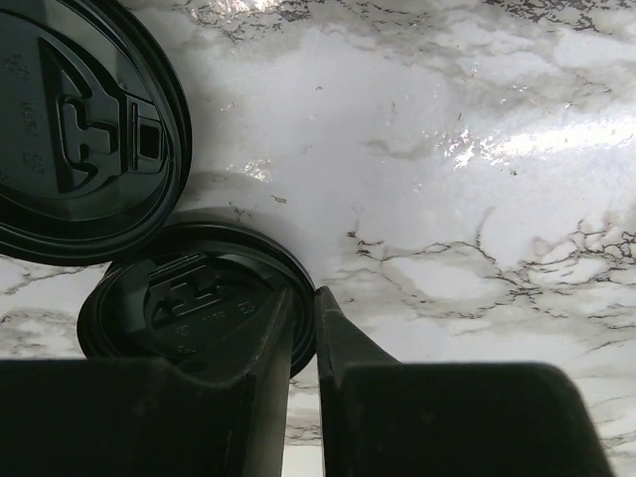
I'd like the distance from the camera to the loose black lid @ (190, 309). I need it in cm. Answer in JSON. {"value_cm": 17.0}
dist the spot at (145, 339) to the loose black lid @ (190, 309), in cm? Answer in JSON. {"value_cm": 2.8}
If you measured from the camera, would the spot at (221, 90) or the spot at (98, 334) be closer? Answer in JSON. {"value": "spot at (221, 90)"}
Could you check which is nearer to the camera, the spot at (145, 339) or the spot at (323, 117)? Answer in JSON. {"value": "spot at (323, 117)"}
Depth to the spot at (386, 341), please. I need it in cm. Answer in JSON. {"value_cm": 19.4}
What is the true 3D distance from the spot at (323, 117) to the spot at (221, 90), in cm? Answer in JSON. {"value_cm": 3.7}
